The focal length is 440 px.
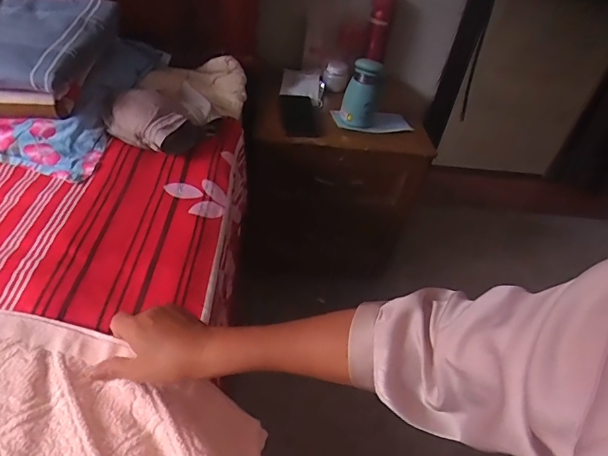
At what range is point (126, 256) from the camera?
58.9 cm

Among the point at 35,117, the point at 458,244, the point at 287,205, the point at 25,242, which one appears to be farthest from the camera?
the point at 458,244

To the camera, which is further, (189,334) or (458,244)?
(458,244)

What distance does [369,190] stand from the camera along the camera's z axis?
3.534ft

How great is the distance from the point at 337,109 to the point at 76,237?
2.311ft

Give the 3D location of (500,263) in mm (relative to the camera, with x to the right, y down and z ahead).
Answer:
(719, 129, 1605)

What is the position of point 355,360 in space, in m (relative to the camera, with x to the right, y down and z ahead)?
(0.048, 0.122, 0.404)

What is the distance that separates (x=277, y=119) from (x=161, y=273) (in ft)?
1.700

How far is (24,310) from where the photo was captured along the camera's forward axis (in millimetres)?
496

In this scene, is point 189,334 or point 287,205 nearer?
point 189,334

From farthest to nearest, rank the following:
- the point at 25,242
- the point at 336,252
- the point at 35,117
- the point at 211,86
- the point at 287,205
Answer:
the point at 336,252, the point at 287,205, the point at 211,86, the point at 35,117, the point at 25,242

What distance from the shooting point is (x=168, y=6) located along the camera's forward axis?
1010 mm

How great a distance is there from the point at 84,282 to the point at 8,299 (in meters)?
0.079

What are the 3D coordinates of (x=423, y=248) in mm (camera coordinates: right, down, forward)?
(362, 61, 1330)

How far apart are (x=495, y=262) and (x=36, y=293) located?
1.470 meters

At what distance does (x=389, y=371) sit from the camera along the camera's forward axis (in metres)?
0.395

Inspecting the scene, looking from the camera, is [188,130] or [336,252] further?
[336,252]

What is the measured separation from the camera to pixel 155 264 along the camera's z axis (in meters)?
0.592

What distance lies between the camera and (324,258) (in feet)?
3.930

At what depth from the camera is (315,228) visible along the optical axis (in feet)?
3.740

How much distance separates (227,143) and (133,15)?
0.514 meters

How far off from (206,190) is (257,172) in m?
0.307

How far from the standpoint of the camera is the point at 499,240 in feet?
5.270
